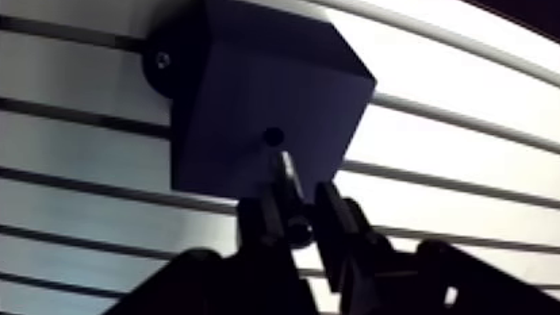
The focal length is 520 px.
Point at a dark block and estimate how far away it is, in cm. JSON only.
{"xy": [242, 69], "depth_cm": 20.6}
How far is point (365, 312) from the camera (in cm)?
11.5
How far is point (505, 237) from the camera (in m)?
0.381
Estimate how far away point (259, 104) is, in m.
0.215
